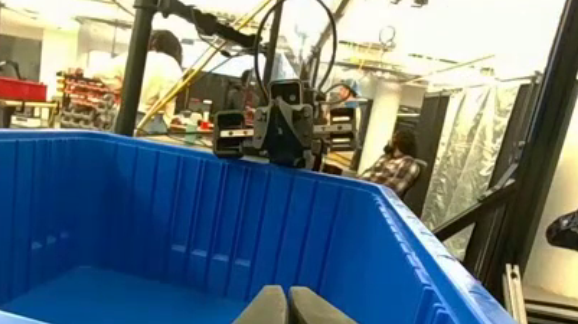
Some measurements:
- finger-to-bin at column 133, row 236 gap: 401 millimetres
